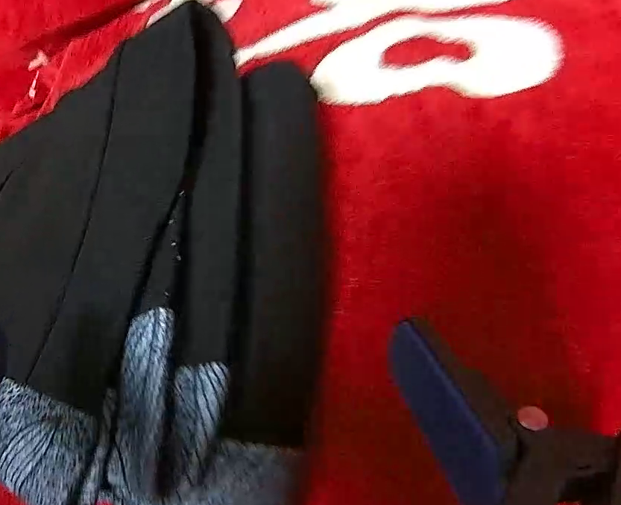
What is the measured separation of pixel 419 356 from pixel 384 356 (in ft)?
0.141

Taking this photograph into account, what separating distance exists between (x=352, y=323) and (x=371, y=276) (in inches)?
0.68

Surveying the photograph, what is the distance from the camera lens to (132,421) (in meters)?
0.116

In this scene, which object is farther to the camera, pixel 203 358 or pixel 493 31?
pixel 493 31

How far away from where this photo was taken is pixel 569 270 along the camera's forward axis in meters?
0.128

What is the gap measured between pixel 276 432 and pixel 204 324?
1.48 inches

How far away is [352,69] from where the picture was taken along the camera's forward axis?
208 millimetres

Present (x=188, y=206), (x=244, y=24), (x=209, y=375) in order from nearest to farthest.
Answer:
(x=209, y=375) → (x=188, y=206) → (x=244, y=24)

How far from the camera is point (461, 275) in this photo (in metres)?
0.144

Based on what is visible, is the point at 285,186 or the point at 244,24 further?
the point at 244,24

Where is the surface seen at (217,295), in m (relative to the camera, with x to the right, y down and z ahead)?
(-0.026, 0.013, 0.129)

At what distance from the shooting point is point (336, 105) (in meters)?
0.202

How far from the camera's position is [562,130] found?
14.6cm

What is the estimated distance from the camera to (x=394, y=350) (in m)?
0.114

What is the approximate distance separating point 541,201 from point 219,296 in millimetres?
109

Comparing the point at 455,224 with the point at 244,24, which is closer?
the point at 455,224

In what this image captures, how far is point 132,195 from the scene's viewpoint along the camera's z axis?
0.147 m

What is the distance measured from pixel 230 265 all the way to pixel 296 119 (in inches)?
2.59

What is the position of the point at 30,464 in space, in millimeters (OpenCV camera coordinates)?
(-81, 70, 113)

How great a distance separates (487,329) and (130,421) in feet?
0.352

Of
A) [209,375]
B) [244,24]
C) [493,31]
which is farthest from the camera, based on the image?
[244,24]

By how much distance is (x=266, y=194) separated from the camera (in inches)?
5.94

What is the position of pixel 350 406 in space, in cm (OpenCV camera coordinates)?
(1.4, 4.9, 14.1)
